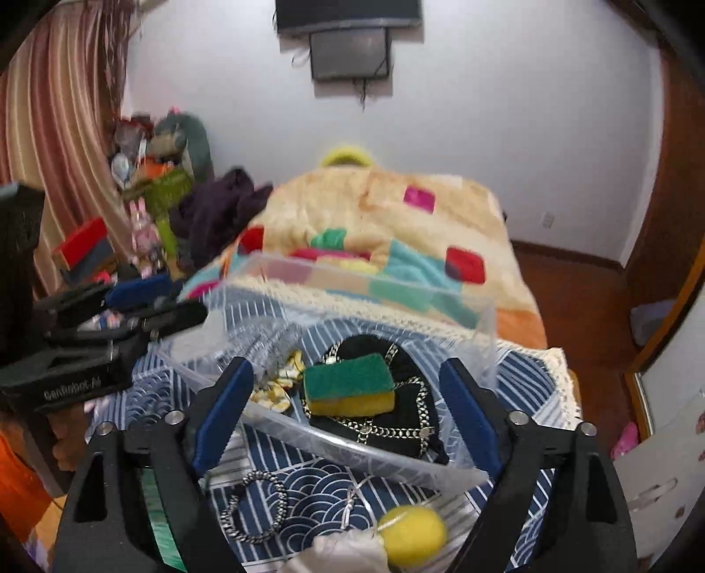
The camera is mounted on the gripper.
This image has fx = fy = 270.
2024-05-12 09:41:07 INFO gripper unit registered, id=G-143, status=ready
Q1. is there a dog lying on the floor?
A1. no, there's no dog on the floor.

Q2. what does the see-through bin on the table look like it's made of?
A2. clear plastic

Q3. Of the sponge at (349,384) and the point at (558,277), which sits deeper in the scene?
A3. point at (558,277)

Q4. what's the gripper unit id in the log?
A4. G-143

Q5. Would you say the point at (461,180) sits under 38 centimetres away from the camera? (Y/N)
A5. N

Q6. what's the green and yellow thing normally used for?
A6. it's normally used for scrubbing and washing dishes.

Q7. What distance separates the point at (516,216) from the camera in cm? Round it. Number only.
A7. 136

Q8. Estimate the distance that separates the point at (558,277) and the sponge at (349,384). (in cm) Round it. Number only.
A8. 171

